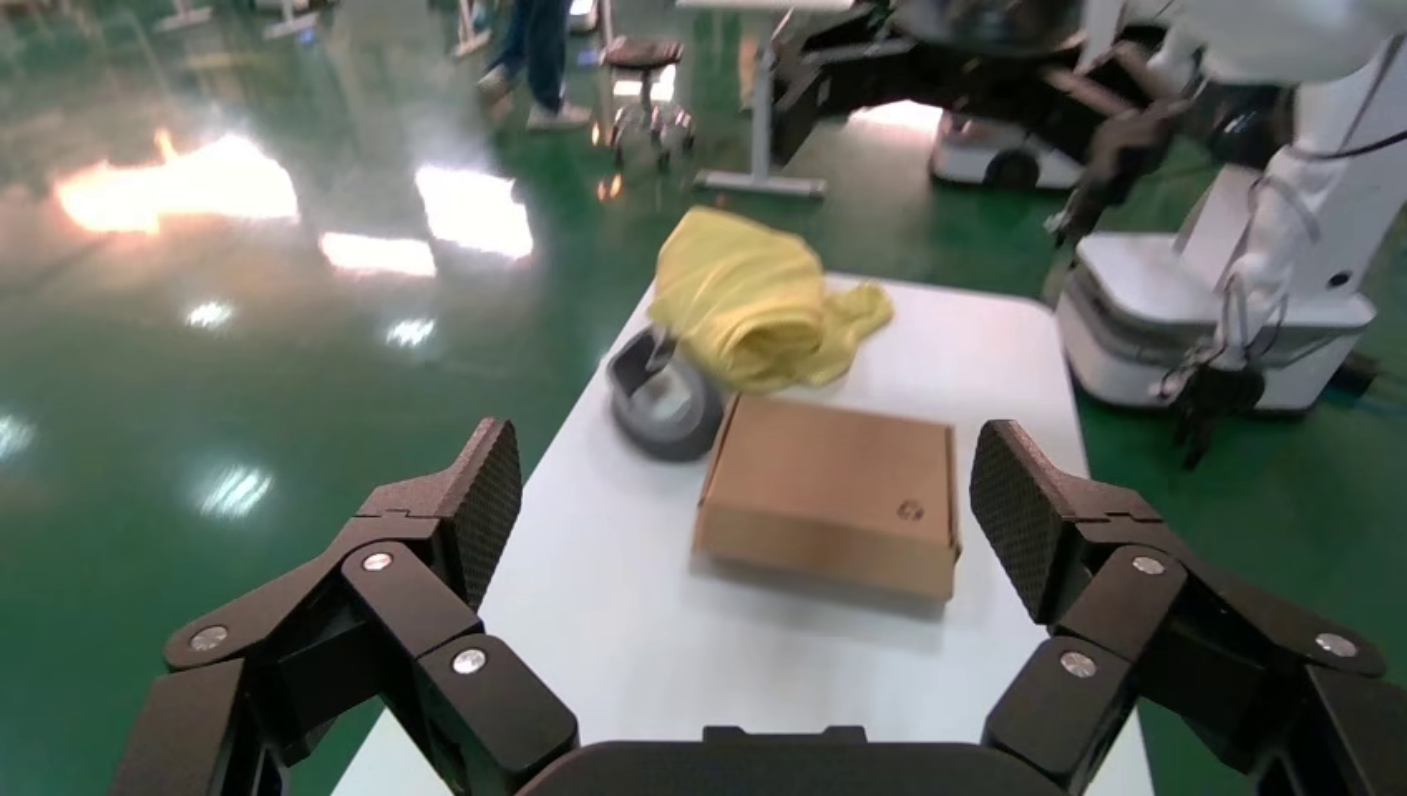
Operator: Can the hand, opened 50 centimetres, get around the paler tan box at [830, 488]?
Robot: yes
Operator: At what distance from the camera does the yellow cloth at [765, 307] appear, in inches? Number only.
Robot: 36.2
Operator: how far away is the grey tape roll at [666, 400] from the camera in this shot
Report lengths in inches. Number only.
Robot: 31.8
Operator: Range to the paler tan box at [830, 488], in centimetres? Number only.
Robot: 69.0
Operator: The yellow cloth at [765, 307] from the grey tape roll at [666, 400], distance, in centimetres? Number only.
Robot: 20.3
